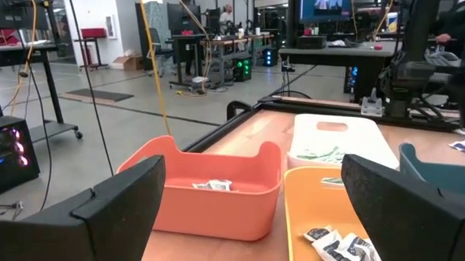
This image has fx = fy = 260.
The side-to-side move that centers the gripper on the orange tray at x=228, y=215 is 0.01 metres to the left.
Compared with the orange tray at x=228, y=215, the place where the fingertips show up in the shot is higher.
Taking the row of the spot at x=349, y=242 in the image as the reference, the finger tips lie above it.
